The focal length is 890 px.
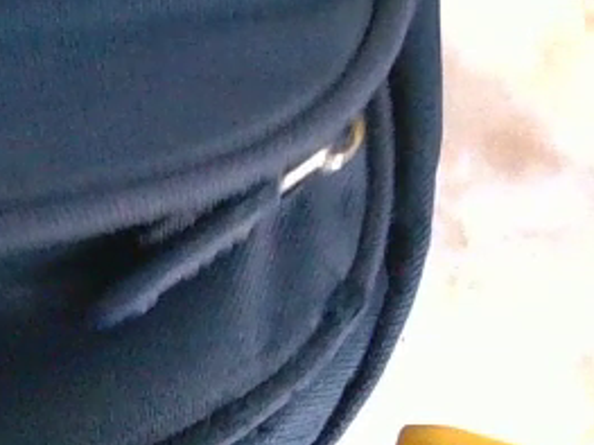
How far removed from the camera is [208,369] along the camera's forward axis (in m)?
0.139

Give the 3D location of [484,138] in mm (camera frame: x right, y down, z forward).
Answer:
(60, -28, 302)

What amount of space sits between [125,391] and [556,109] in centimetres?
22.8

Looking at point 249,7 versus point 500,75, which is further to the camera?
point 500,75

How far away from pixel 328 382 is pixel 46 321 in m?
0.053

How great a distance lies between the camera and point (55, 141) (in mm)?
118

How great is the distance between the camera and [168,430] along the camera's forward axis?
0.444 ft

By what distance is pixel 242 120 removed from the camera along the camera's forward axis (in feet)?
0.426

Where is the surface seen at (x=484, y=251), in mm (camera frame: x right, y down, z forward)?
(57, 8, 293)

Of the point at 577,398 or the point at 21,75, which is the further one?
the point at 577,398

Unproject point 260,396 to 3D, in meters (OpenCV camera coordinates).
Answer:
(-0.006, 0.027, 0.145)

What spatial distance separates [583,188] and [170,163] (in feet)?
0.733

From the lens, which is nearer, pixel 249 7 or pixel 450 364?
pixel 249 7

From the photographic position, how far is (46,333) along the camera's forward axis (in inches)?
5.10

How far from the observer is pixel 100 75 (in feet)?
0.403

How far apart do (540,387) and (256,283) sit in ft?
0.566

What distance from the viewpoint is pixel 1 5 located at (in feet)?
0.383

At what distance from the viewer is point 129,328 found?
134 mm

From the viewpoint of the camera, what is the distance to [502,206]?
0.982 ft

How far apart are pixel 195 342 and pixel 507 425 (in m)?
0.170

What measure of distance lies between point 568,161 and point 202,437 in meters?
0.214
